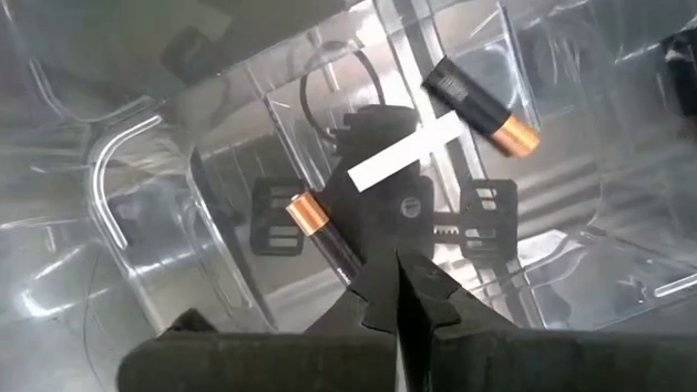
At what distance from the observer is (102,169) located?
14.9 centimetres

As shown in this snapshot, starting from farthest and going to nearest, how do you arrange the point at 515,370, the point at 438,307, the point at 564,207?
the point at 564,207 → the point at 438,307 → the point at 515,370

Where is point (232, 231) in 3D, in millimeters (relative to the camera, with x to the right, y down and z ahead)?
(-48, 15, 148)

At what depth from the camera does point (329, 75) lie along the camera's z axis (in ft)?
0.45

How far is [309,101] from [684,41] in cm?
13.8

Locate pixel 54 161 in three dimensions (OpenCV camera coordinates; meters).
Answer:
(-0.122, -0.015, 0.151)

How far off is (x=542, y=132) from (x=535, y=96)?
14 millimetres

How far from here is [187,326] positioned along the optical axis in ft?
0.51

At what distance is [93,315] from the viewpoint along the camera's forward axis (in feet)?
0.52

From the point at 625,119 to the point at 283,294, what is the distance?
15.0 cm

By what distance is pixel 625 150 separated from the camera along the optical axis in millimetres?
134

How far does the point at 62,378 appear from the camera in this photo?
0.16 meters

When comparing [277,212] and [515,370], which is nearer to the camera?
[515,370]

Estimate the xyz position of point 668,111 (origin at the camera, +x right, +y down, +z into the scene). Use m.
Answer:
(0.119, -0.032, 0.131)

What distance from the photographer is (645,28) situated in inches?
5.05

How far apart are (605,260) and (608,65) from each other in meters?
0.07

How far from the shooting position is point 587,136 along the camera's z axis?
0.441 ft

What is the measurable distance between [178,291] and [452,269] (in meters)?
0.12

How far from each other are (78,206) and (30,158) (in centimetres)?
2.7

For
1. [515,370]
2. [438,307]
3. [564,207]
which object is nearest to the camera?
[515,370]

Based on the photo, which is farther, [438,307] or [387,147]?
[387,147]

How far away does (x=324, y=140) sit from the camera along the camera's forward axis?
0.14 m
